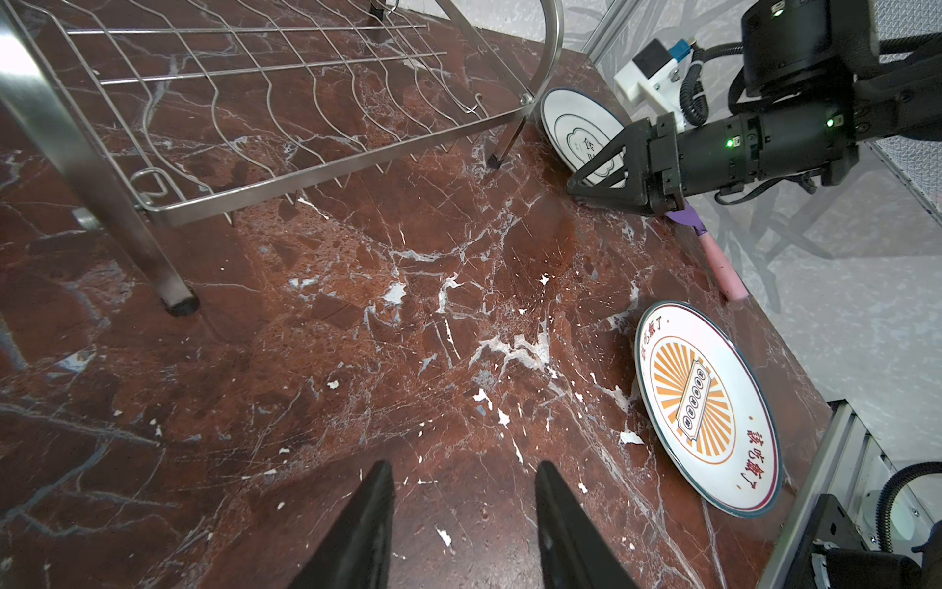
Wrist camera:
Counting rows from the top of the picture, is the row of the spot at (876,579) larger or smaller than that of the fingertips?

The row number is larger for the spot at (876,579).

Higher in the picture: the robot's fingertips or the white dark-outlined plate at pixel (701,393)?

In the picture, the white dark-outlined plate at pixel (701,393) appears higher than the robot's fingertips.

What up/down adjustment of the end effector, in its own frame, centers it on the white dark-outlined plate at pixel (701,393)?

Go 167 millimeters down.

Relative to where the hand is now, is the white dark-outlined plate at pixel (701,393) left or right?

Right, judging by the image.

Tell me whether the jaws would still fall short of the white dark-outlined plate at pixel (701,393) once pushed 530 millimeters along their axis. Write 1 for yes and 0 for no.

0

